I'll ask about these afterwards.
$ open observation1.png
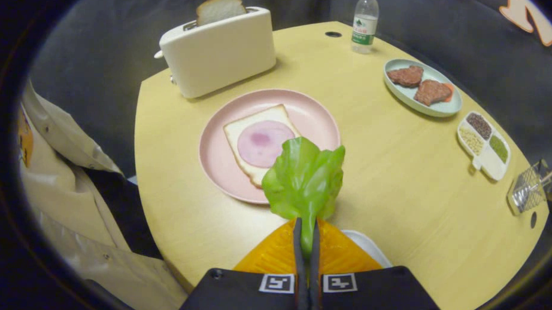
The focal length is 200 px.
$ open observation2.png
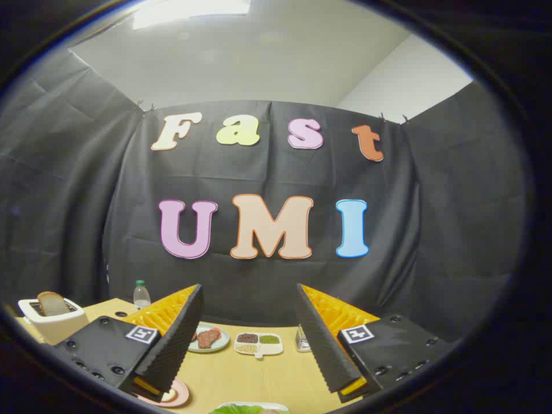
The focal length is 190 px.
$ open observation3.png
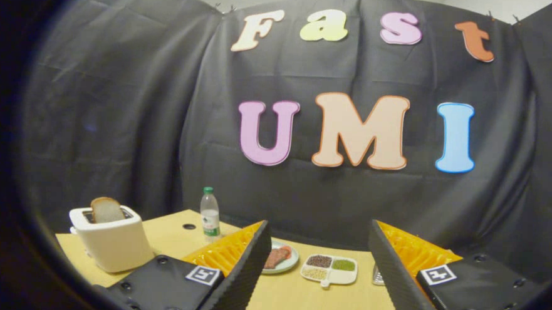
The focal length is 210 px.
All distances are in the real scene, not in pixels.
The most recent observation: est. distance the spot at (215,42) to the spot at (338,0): 765 mm
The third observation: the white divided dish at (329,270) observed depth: 495 mm
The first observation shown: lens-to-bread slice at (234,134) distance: 284 mm
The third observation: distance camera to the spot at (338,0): 751 mm
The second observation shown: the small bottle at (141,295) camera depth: 451 mm
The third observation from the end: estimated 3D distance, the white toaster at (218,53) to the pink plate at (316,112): 222 mm
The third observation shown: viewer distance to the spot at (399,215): 619 mm
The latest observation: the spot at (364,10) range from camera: 690 mm
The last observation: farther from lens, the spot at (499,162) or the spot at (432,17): the spot at (432,17)
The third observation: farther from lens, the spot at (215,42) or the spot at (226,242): the spot at (215,42)
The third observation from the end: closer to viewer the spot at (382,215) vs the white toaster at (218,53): the spot at (382,215)
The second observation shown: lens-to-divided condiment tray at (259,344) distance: 474 mm
